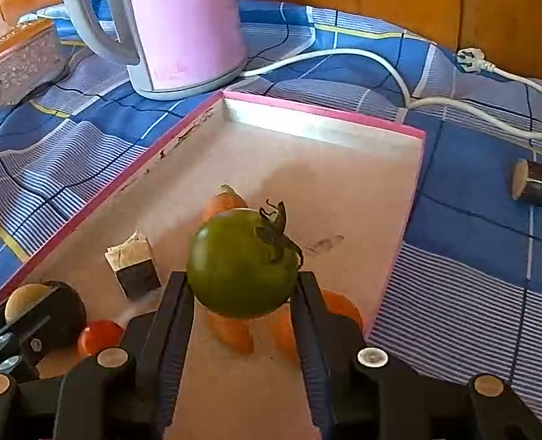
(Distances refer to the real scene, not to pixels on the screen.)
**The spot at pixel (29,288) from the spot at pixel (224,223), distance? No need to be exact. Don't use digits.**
Eleven centimetres.

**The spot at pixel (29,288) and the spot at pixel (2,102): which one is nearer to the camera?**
The spot at pixel (29,288).

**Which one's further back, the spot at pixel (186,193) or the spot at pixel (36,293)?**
The spot at pixel (186,193).

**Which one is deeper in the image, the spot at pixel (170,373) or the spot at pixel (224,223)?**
The spot at pixel (224,223).

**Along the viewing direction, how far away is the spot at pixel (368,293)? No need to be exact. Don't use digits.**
Twenty-two centimetres.

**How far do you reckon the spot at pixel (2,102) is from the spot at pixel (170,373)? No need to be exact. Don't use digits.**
Fifty-one centimetres.

